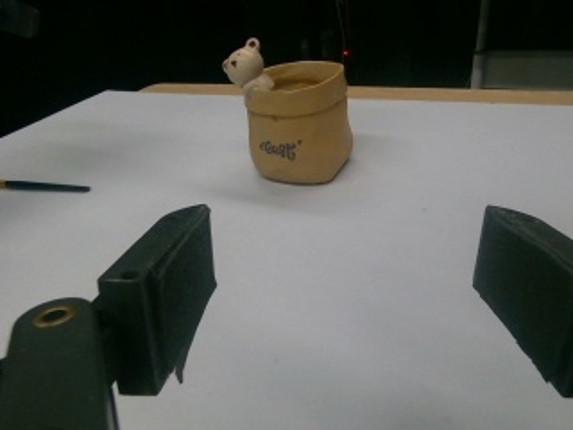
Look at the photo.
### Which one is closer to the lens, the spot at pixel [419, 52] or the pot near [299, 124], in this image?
the pot near [299, 124]

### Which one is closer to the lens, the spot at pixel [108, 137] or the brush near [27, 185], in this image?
the brush near [27, 185]

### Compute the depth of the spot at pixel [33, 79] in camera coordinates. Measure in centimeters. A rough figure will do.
80 cm

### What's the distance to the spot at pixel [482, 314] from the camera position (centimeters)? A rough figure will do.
18 cm

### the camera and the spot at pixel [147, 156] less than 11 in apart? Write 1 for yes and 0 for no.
0

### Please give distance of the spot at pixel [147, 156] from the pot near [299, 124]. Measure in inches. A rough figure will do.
8 in

